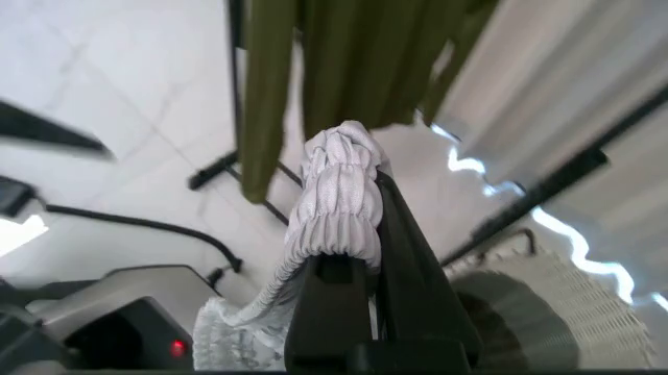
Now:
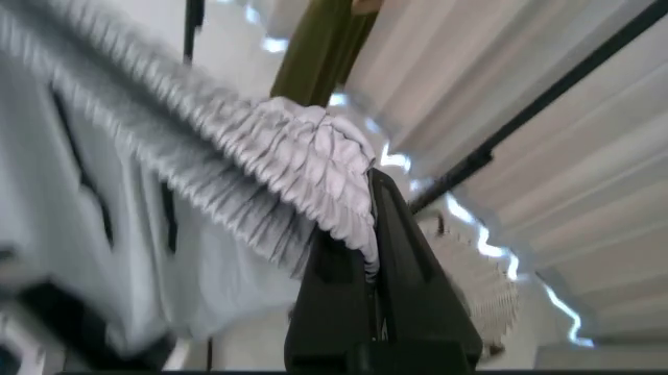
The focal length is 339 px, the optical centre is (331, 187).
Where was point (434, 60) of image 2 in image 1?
[507, 50]
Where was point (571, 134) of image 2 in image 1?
out of view
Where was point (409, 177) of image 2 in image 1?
[486, 186]
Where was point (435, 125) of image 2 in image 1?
[512, 123]
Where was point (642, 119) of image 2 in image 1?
out of view
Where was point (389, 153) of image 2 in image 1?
[458, 159]
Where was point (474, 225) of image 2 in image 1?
[571, 239]
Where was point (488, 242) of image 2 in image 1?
[589, 256]
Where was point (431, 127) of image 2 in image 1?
[507, 126]
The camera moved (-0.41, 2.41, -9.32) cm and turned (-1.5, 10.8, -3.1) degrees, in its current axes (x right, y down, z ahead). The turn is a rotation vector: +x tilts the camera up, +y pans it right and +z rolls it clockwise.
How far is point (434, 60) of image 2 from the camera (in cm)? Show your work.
Same point in image 1: (507, 50)
Lens distortion: small
With the camera's turn undone = (507, 50) rotated by (1.5, -10.8, 3.1) degrees = (440, 58)
Parallax in x = 440 - 434 = 6 px, too small to triangulate
Depth by eye ≈ 128.6 cm
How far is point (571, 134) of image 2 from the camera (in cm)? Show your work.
Same point in image 1: out of view, so can't triangulate
Depth by eye ≈ 114.1 cm
